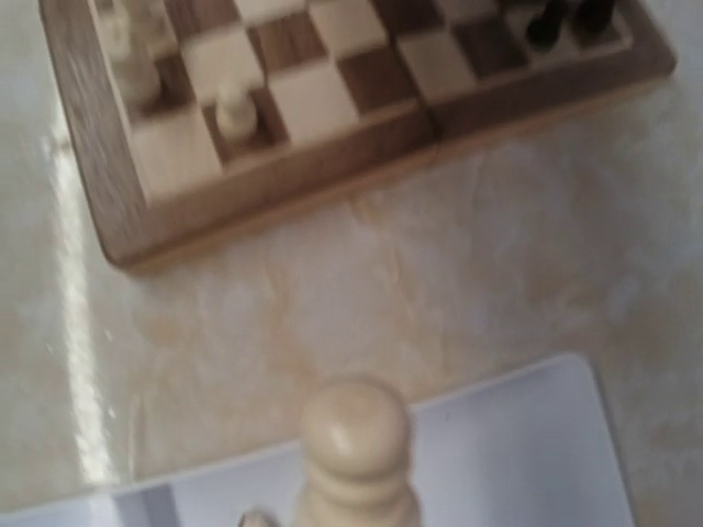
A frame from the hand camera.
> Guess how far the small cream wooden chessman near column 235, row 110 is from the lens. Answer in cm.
It's roughly 20.3 centimeters from the lens.
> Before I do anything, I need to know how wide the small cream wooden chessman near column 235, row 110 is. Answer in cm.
Something like 1.6 centimeters.
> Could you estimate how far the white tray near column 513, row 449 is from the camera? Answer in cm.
Close to 23.0 centimeters.
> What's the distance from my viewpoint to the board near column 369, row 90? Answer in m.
The board near column 369, row 90 sits about 0.231 meters away.
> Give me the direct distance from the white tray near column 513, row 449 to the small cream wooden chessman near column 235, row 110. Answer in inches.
Roughly 7.1 inches in a straight line.
